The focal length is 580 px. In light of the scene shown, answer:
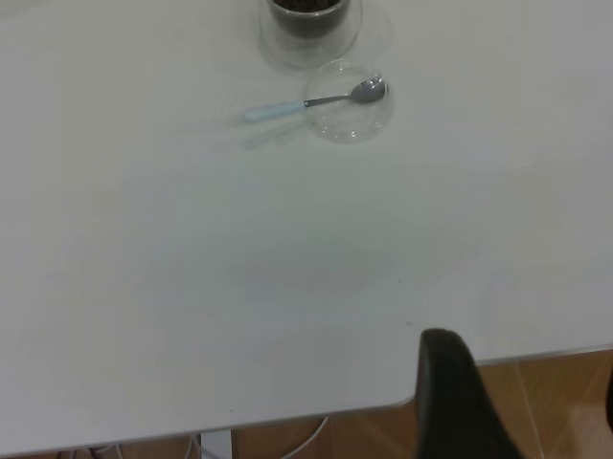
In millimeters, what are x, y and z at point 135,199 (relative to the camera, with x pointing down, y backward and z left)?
(-34, -534, 161)

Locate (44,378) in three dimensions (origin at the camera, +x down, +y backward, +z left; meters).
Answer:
(0.113, -0.471, 0.213)

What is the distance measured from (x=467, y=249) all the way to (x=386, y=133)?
135 millimetres

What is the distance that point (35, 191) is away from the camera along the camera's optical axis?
541mm

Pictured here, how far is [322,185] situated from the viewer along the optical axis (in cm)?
53.3

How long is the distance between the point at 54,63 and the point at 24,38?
0.166 feet

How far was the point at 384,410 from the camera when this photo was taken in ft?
1.503

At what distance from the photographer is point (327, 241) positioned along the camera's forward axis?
0.511m

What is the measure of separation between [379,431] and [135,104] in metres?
0.830

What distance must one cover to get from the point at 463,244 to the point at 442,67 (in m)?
0.190

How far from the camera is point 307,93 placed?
1.878 ft

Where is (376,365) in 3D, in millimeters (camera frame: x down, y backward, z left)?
(103, -466, -51)

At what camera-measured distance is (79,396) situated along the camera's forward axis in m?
0.464

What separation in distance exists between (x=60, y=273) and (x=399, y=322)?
0.291 metres

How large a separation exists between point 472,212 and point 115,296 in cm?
31.6

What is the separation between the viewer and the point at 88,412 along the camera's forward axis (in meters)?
0.459

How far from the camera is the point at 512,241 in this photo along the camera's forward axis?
505 millimetres

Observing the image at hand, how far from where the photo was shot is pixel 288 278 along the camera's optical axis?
498 mm
